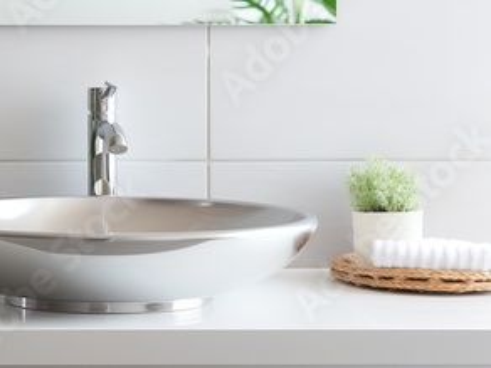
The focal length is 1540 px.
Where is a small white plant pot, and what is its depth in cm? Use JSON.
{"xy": [384, 231], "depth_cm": 184.3}
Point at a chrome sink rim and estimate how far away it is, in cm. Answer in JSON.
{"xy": [111, 234], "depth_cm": 157.8}
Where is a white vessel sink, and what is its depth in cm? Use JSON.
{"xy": [108, 247], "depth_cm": 150.4}
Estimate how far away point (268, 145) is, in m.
1.933
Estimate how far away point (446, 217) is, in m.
1.945
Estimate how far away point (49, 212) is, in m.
1.833
